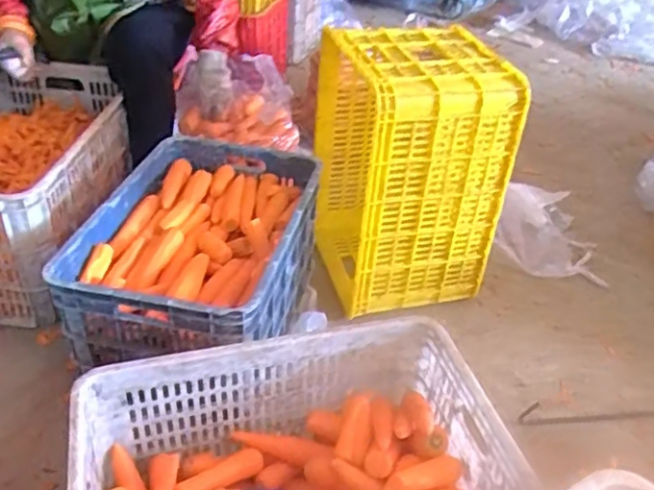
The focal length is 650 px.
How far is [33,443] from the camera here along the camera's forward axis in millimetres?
1083

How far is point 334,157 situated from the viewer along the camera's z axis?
1516 millimetres

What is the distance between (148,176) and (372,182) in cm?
48.7

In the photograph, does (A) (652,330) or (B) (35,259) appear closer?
(B) (35,259)

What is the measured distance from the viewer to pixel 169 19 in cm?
165.2

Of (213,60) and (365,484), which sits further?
(213,60)

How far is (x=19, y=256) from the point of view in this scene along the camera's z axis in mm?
1212

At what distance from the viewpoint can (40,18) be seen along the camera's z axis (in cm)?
157.2

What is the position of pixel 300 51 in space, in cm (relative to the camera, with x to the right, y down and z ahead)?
(-10.1, -73.6, 246.2)

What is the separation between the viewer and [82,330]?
42.59 inches

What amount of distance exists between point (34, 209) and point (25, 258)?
0.111 m

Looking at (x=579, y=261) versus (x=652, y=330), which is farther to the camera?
(x=579, y=261)

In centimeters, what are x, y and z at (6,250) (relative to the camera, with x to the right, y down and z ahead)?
(-60.1, 1.0, 121.4)

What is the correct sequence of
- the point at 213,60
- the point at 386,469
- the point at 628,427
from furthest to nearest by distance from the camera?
the point at 213,60 > the point at 628,427 > the point at 386,469

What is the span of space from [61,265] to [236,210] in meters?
0.396

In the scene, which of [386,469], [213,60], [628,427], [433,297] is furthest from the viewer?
[213,60]

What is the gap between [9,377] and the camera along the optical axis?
4.021ft

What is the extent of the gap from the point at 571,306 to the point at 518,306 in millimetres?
135

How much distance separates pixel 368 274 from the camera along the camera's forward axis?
52.11 inches

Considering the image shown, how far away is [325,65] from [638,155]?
1332 millimetres

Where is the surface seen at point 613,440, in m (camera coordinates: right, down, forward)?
(0.509, 0.348, 1.153)

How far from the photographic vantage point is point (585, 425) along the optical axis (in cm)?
117.7

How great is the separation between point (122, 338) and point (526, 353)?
0.806 m
